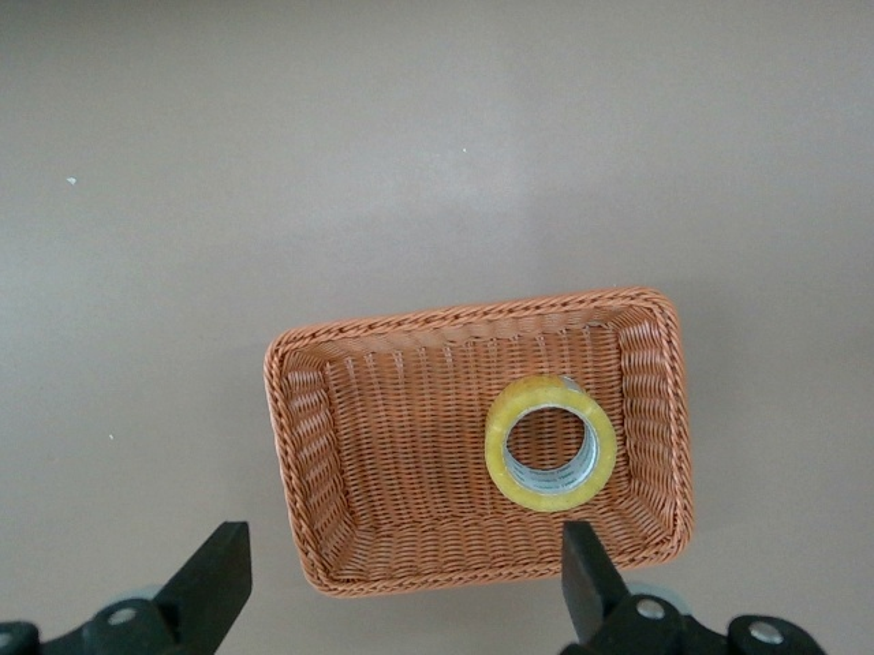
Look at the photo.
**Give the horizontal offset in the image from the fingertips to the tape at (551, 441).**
About 114 mm right, I think.

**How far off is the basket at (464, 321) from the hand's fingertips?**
278 mm in a straight line.

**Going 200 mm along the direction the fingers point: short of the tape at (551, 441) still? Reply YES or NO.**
YES

